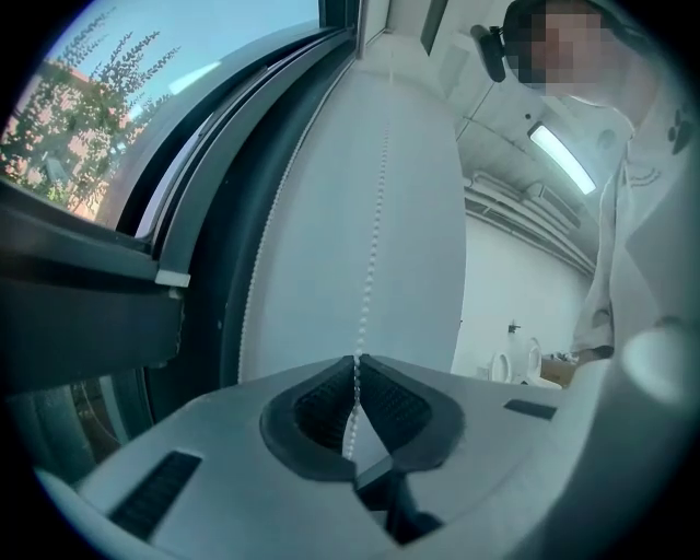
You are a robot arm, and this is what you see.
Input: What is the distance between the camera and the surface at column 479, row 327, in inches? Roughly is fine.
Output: ~64 inches.
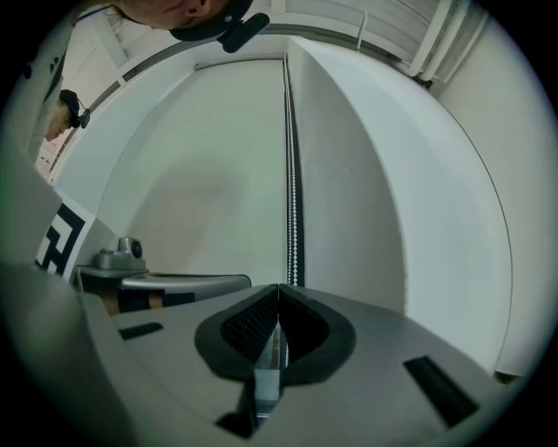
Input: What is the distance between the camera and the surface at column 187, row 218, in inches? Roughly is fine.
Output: ~10 inches.
